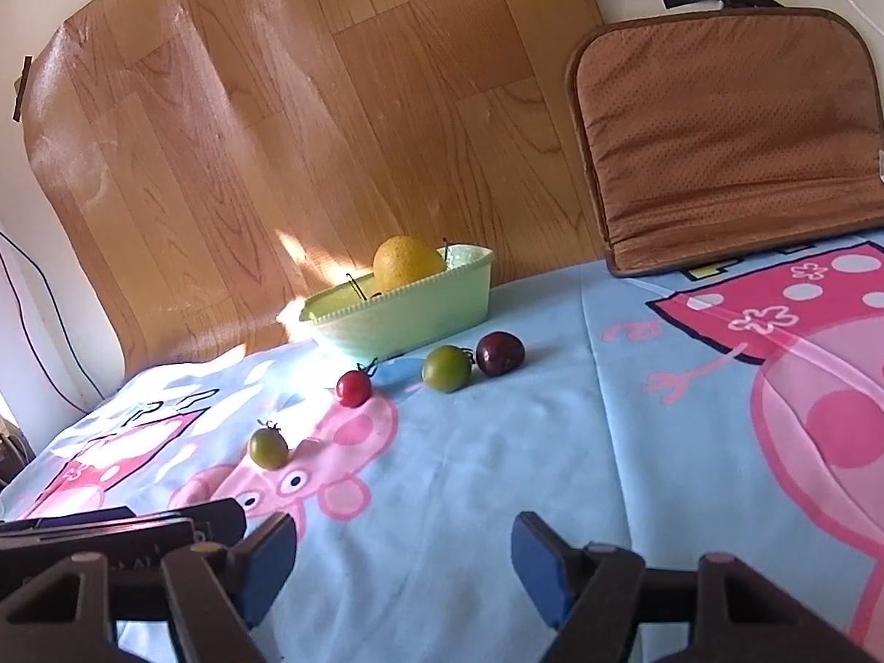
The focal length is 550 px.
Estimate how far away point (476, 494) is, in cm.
23.6
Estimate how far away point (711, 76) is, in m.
0.41
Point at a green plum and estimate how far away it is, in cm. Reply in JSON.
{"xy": [448, 366], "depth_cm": 33.1}
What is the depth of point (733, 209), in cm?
45.6
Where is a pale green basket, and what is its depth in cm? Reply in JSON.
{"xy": [436, 307], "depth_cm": 42.8}
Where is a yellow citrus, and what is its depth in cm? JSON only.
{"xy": [404, 261], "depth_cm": 45.2}
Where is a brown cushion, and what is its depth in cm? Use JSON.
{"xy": [731, 133], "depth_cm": 43.2}
